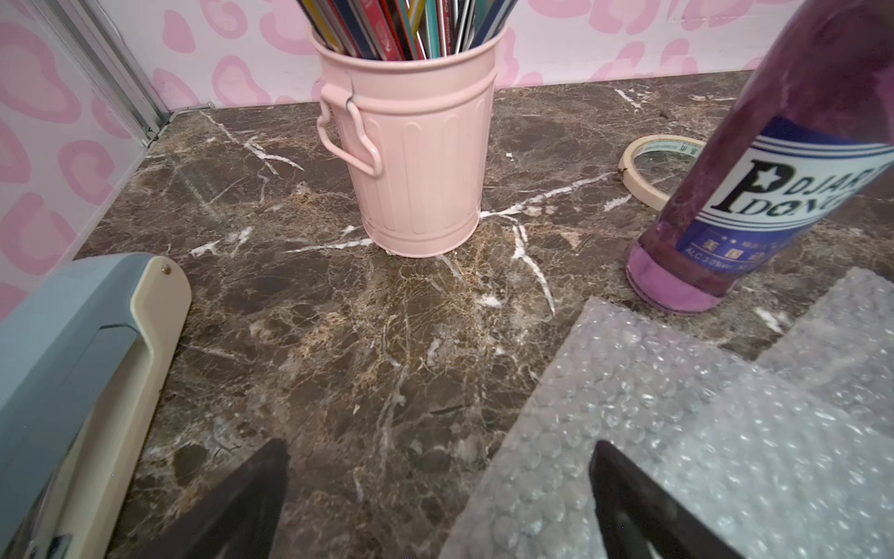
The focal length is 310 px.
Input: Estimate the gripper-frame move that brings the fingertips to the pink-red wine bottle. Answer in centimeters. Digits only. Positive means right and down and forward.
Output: [12.5, -7.8, 5.3]
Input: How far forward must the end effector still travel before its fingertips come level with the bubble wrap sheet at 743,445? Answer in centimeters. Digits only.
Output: 3.7
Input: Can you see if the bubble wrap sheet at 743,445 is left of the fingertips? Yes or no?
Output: no
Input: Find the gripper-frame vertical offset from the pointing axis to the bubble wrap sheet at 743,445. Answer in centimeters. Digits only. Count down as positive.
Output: 4.6
